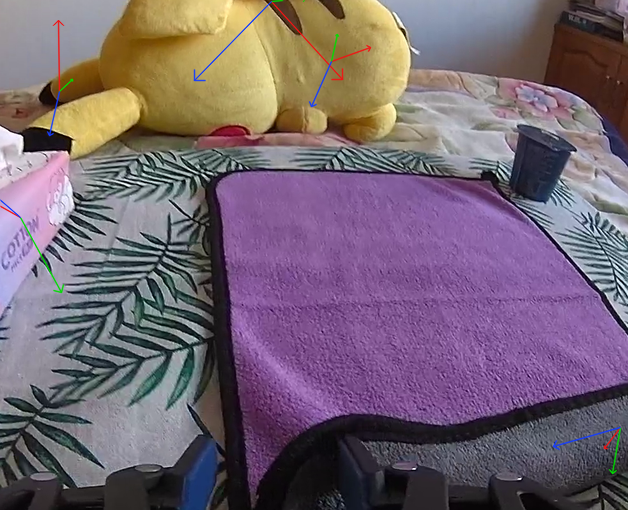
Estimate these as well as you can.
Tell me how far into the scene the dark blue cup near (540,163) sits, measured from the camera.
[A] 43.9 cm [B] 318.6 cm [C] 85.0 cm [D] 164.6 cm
A
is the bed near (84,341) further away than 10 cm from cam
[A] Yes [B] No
A
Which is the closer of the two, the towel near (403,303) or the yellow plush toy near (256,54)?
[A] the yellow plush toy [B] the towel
B
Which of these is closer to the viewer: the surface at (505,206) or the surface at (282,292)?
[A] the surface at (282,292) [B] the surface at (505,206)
A
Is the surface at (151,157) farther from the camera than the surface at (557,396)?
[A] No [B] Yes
B
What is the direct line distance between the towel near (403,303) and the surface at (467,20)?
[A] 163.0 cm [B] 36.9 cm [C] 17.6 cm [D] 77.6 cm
A
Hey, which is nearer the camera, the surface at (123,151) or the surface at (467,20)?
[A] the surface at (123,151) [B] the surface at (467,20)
A
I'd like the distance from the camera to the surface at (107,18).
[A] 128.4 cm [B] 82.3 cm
A
